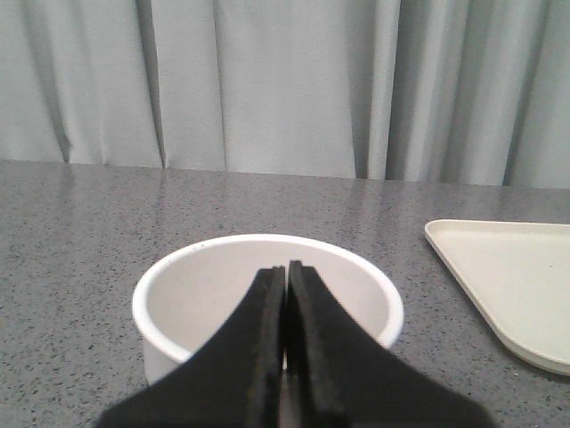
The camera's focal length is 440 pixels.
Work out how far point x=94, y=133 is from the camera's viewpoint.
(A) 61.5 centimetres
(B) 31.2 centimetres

(A) 61.5 centimetres

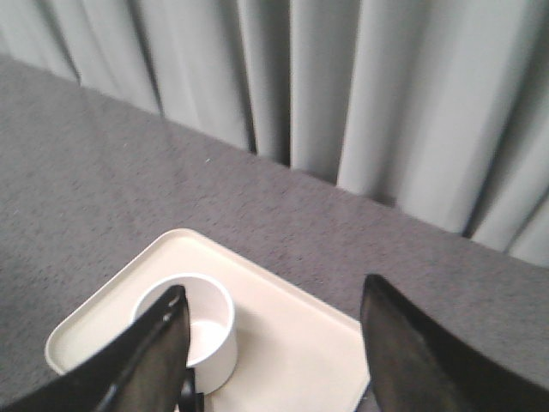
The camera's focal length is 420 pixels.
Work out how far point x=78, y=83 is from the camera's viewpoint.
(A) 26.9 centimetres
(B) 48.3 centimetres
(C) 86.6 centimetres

(C) 86.6 centimetres

